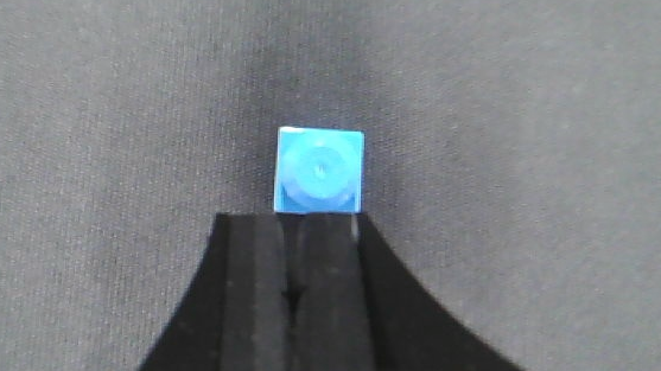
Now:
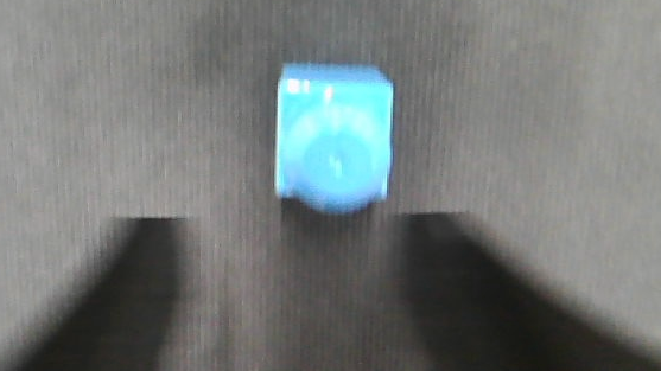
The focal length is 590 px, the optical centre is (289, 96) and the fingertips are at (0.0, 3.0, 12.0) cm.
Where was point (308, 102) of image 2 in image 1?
[300, 134]
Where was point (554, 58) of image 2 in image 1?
[486, 137]
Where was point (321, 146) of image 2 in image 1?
[309, 157]
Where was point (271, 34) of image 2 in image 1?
[273, 113]
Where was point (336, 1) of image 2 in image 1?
[322, 90]
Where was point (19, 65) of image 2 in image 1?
[77, 127]
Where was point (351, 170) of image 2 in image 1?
[332, 175]
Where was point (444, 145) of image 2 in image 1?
[407, 203]
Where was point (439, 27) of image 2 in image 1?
[399, 113]
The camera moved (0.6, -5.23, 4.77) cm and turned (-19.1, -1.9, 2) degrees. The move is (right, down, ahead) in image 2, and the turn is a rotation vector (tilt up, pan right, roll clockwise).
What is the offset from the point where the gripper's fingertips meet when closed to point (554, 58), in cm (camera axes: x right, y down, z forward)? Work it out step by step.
Match in image 1: (486, 137)
Lens distortion: small
Without the rotation = (486, 137) rotated by (19.1, 1.9, -2) degrees = (513, -72)
Disparity in y = -72 − 58 = -130 px
Pixels from centre = -72 − 96 = -168 px
Depth = (focal length × move down − pixels from centre × move ahead) ÷ disparity = (590 × (-5.23) − (-168) × 4.77) ÷ (-130) = (-3085.7 − (-801.36)) ÷ (-130) = -2284.34 ÷ (-130) = 17.6 cm
Right of the camera = (x − centre x) × depth ÷ focal length = (554 − 289) × 17.6 ÷ 590 = 7.9 cm
Down from the camera = (y − centre y) × depth ÷ focal length = (58 − 96) × 17.6 ÷ 590 = -1.1 cm
Offset = (right, down, depth) − fingertips = (7.9, -1.1, 17.6) − (0.0, 3.0, 12.0) = (7.9, -4.1, 5.6) cm
Between the fingers? no
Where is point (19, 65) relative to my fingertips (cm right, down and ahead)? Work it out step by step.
Match in image 1: (77, 127)
Lens distortion: small
Without the rotation = (77, 127) rotated by (19.1, 1.9, -2) degrees = (89, -66)
Disparity in y = -66 − 65 = -131 px
Pixels from centre = -66 − 96 = -162 px
Depth = (focal length × move down − pixels from centre × move ahead) ÷ disparity = (590 × (-5.23) − (-162) × 4.77) ÷ (-131) = (-3085.7 − (-772.74)) ÷ (-131) = -2312.96 ÷ (-131) = 17.7 cm
Right of the camera = (x − centre x) × depth ÷ focal length = (19 − 289) × 17.7 ÷ 590 = -8.1 cm
Down from the camera = (y − centre y) × depth ÷ focal length = (65 − 96) × 17.7 ÷ 590 = -0.9 cm
Offset = (right, down, depth) − fingertips = (-8.1, -0.9, 17.7) − (0.0, 3.0, 12.0) = (-8.1, -3.9, 5.7) cm
Between the fingers? no
